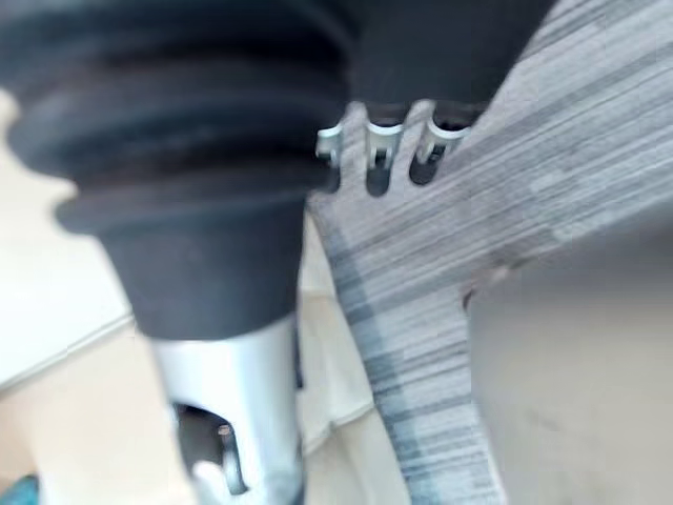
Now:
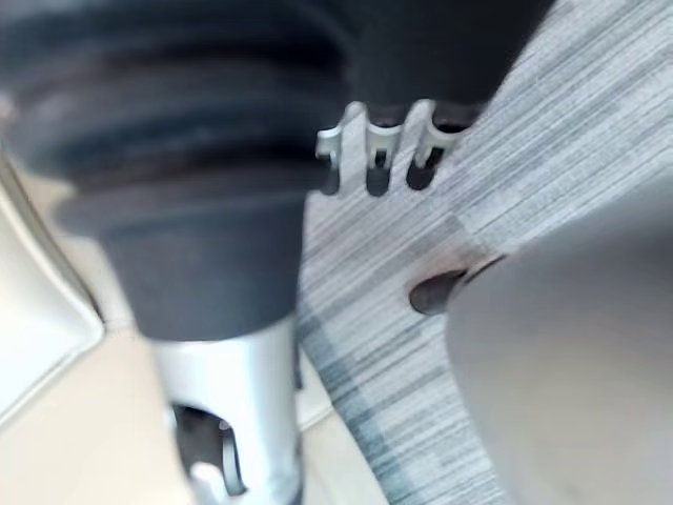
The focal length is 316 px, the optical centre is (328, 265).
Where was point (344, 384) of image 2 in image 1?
[386, 380]
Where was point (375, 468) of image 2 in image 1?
[404, 470]
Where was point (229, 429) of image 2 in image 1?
moved
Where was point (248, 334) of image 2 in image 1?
on the gripper
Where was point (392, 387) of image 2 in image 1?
[437, 395]
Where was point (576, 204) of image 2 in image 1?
out of view
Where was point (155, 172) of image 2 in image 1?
on the gripper
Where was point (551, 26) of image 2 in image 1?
out of view
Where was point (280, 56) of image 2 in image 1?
on the gripper
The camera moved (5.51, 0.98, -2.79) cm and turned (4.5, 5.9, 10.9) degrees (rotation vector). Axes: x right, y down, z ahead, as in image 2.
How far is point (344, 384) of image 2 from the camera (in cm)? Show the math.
Match in image 1: (386, 380)
Lens distortion: small
Corrected for the turn = (386, 380) rotated by (-4.5, -5.9, -10.9) degrees = (378, 396)
Disparity in x = 378 - 344 = 34 px
Pixels from centre = 378 - 328 = 50 px
Depth = (focal length * move right - pixels from centre * move ahead) / disparity = (316 * 5.51 - 50 * (-2.79)) / 34 = (1741.16 - (-139.5)) / 34 = 1880.66 / 34 = 55.3 cm
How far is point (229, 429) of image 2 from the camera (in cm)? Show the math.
Match in image 1: it moved, so can't triangulate
Depth: about 5.8 cm
